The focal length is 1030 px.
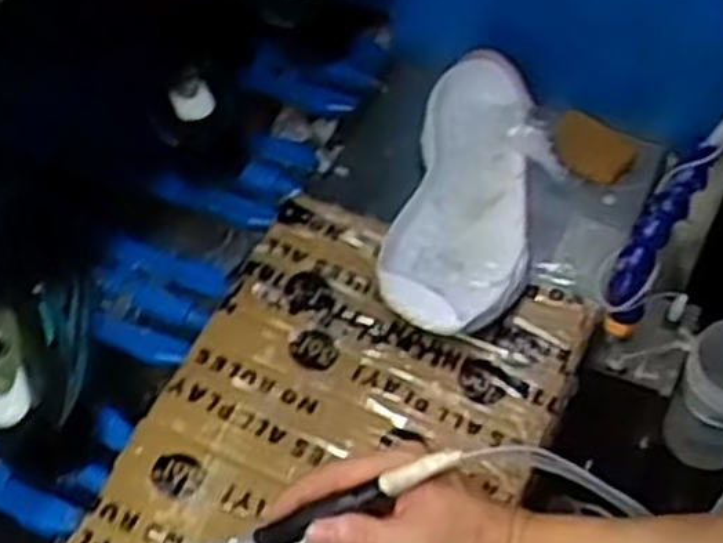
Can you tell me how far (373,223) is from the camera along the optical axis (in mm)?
759

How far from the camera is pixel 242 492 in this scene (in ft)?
2.119

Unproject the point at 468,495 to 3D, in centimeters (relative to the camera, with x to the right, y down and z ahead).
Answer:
(6.0, 12.5, 57.6)

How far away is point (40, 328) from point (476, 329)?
0.287 metres

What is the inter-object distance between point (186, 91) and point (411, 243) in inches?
8.03

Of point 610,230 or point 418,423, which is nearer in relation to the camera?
point 418,423

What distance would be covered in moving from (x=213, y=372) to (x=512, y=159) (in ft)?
0.907

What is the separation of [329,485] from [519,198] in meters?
0.287

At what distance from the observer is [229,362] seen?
2.286 ft

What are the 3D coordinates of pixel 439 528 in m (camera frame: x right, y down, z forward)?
(0.042, 0.139, 0.558)

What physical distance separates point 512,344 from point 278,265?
6.95 inches

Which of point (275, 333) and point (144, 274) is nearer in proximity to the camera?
point (275, 333)

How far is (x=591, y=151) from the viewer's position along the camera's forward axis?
2.791 feet

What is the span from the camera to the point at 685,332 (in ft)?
2.558

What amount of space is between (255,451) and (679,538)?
0.266 meters

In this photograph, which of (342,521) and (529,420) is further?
(529,420)

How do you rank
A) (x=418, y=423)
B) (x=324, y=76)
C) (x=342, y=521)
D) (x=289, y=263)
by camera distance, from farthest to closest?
(x=324, y=76) > (x=289, y=263) > (x=418, y=423) > (x=342, y=521)

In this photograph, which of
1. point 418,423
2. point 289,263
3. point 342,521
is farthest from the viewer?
point 289,263

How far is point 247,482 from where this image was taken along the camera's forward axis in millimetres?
649

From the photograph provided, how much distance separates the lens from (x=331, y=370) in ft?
2.282

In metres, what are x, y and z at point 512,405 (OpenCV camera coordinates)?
(0.100, 0.089, 0.684)

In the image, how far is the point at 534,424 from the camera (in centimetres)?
68.0

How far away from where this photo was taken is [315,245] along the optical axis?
2.480ft
